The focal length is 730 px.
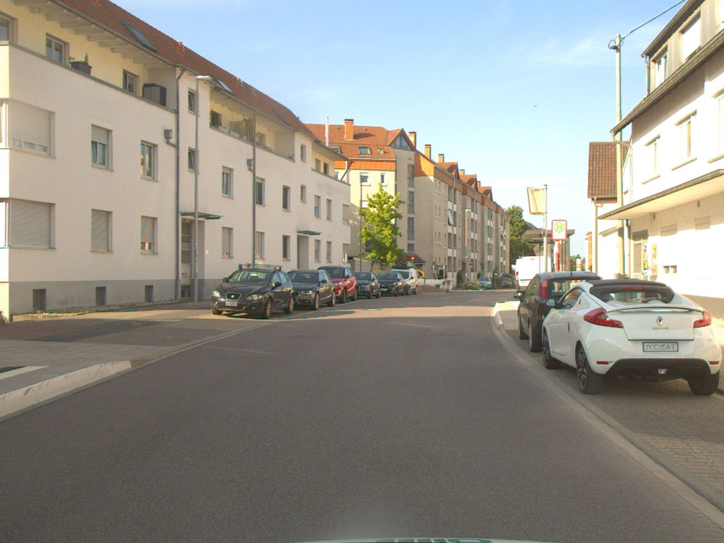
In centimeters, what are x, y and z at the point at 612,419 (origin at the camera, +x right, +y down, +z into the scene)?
(262, 147, 753)

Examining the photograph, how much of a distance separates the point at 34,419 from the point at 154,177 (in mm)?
22685

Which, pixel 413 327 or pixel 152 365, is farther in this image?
pixel 413 327

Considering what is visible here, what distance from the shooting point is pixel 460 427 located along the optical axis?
7.02 meters

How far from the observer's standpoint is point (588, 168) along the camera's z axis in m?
49.1

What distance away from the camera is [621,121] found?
84.5 feet

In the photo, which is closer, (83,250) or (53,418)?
(53,418)

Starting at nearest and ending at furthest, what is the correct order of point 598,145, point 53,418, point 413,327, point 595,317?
1. point 53,418
2. point 595,317
3. point 413,327
4. point 598,145

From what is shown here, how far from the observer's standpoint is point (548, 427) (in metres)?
7.07

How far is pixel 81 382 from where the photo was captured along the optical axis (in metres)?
9.84

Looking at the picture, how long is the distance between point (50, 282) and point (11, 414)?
54.0ft

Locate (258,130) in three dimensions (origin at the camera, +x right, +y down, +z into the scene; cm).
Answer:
(-588, -767, 4193)

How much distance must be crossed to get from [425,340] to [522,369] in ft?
14.8

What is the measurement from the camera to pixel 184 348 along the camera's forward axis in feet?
46.4

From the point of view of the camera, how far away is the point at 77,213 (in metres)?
24.4

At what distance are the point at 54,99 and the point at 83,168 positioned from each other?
2338 millimetres

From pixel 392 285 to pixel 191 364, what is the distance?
3281cm

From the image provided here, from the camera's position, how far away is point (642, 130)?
25962 mm

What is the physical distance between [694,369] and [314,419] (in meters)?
4.67

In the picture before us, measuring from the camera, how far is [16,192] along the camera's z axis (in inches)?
860

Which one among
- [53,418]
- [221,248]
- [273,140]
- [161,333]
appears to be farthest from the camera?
[273,140]

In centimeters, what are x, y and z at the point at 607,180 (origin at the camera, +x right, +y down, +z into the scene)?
(1634, -578, 4783)

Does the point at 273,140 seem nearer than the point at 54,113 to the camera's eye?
No
